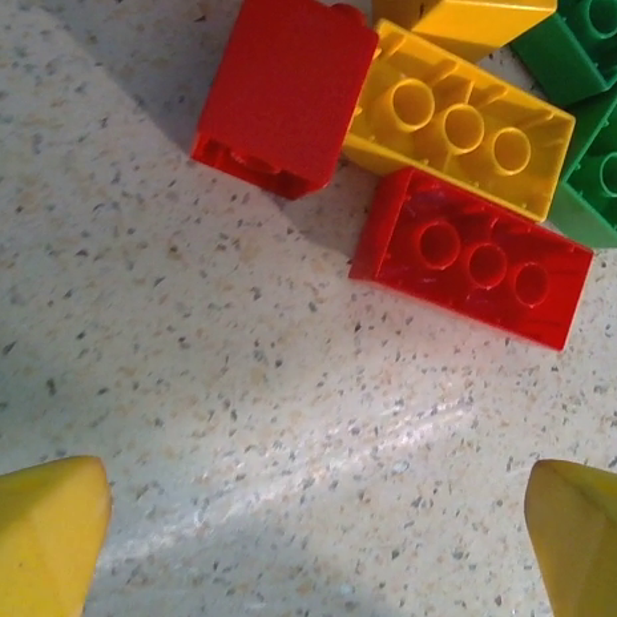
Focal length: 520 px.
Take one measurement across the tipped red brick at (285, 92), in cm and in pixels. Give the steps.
Physical span ≈ 4.8 cm
Opposite edges: (252, 184), (319, 3)
Span in pixels = √((319 - 252)² + (184 - 3)²) = 193 px
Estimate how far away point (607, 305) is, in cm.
18.2
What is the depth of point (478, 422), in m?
0.170
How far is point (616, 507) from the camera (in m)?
0.070
